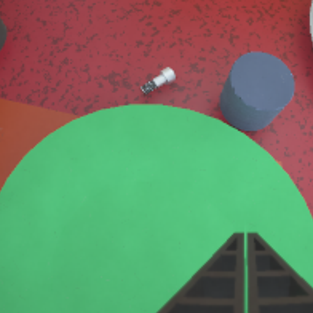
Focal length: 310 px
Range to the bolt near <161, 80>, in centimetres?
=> 23.0
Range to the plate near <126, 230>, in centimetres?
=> 20.6
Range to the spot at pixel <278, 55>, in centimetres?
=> 24.5
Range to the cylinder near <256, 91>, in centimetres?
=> 19.1
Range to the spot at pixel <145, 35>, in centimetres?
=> 25.1
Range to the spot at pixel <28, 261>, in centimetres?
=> 19.7
